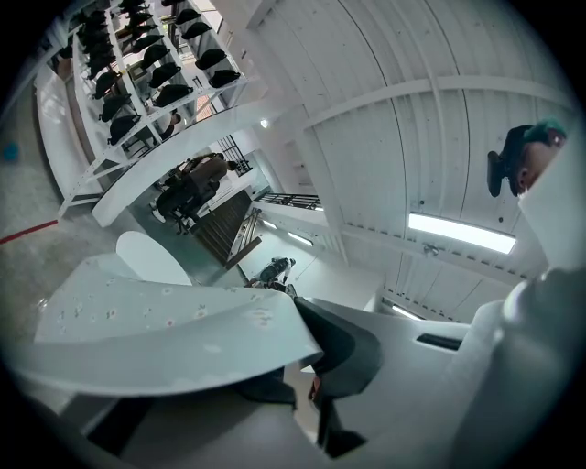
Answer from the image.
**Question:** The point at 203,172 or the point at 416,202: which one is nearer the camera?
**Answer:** point at 416,202

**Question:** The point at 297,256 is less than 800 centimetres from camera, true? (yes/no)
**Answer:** yes

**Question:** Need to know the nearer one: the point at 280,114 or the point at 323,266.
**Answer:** point at 280,114

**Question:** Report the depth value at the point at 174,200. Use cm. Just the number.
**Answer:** 169

